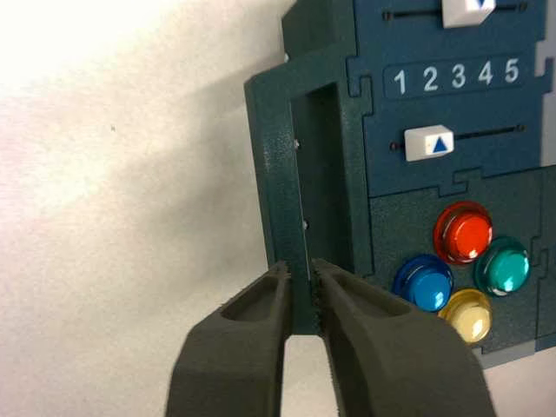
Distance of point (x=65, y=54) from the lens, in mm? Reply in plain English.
In this image, the depth of point (x=65, y=54) is roughly 209 millimetres.

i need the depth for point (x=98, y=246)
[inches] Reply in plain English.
The estimated depth of point (x=98, y=246) from the camera is 9.1 inches.

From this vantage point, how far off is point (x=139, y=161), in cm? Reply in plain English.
Point (x=139, y=161) lies at roughly 22.9 centimetres from the camera.

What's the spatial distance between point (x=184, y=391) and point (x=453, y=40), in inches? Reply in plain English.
The distance of point (x=184, y=391) from point (x=453, y=40) is about 7.1 inches.

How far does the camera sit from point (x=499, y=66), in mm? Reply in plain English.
The distance between the lens and point (x=499, y=66) is 180 millimetres.

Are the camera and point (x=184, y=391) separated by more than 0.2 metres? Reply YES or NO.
NO

